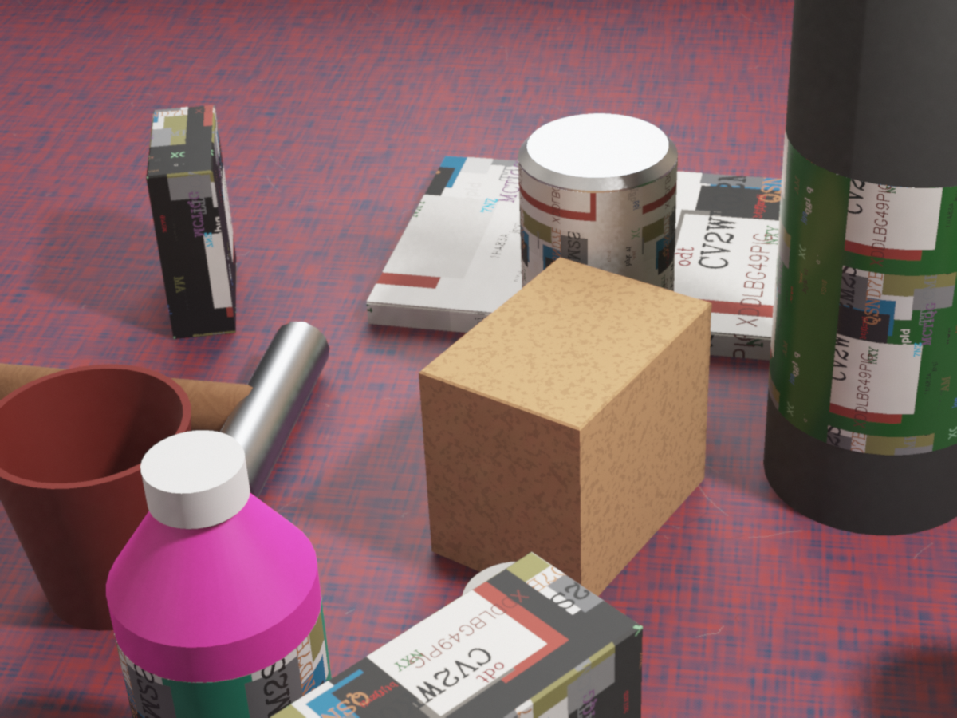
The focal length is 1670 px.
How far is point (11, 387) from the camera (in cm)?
73.4
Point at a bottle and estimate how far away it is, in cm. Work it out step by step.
Position in the image: (214, 592)
Opposite edges: (106, 591), (315, 563)
Size in pixels = sqrt((315 - 106)**2 + (591 - 563)**2) = 211 px
True size ~ 6.3 cm
Distance from the camera = focal length * true size / size in pixels = 1670 * 6.3 / 211 = 49.9 cm
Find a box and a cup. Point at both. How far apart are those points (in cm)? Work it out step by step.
Box: at (192, 221), depth ~ 76.9 cm
Cup: at (77, 447), depth ~ 65.4 cm
Difference across the image ~ 10.1 cm
Depth difference = 76.9 - 65.4 = 11.5 cm
Total distance = sqrt(difference across the image**2 + depth difference**2) = sqrt(10.1**2 + 11.5**2) = 15.3 cm
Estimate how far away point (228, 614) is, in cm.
48.2
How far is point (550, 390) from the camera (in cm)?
60.1
